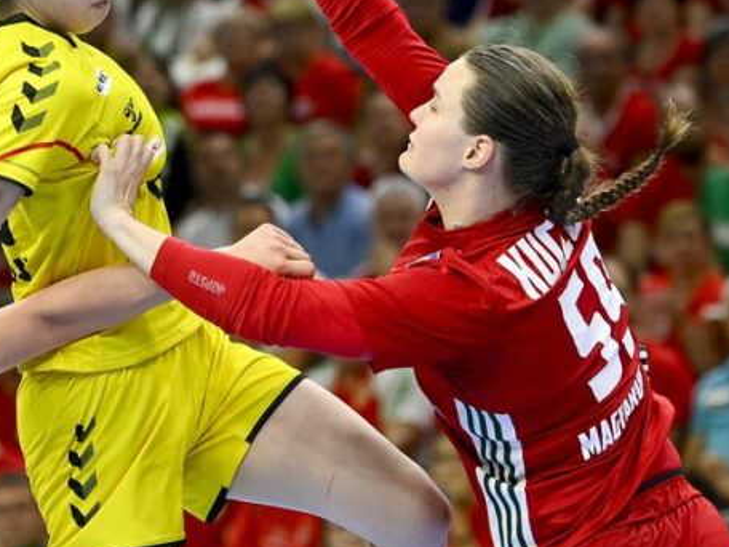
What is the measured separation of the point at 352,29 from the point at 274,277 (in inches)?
45.7

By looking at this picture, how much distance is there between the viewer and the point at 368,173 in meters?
19.4

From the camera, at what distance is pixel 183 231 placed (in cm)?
1858

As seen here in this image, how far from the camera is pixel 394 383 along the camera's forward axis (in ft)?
54.9

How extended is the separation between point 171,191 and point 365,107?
4.50 feet

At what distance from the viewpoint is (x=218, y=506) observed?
357 inches

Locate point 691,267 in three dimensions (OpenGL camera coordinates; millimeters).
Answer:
(1175, 20, -17088)

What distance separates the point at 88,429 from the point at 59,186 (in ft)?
1.60

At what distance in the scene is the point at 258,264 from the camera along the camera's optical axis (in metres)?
8.18

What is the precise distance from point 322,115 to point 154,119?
37.3 feet

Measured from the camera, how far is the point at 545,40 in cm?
1956

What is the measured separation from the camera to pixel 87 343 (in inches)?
350

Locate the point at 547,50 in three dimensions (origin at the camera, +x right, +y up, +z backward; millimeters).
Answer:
(753, 918, -19527)

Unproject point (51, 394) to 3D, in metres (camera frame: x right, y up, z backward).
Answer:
(-0.59, -0.23, -8.93)

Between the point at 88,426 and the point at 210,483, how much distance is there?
317mm

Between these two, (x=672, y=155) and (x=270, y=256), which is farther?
(x=672, y=155)

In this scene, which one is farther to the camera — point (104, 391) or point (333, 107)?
point (333, 107)

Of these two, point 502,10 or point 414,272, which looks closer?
point 414,272

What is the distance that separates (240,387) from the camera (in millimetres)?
9052

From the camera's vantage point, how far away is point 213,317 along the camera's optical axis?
26.1 feet

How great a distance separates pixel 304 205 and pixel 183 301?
10.7 meters
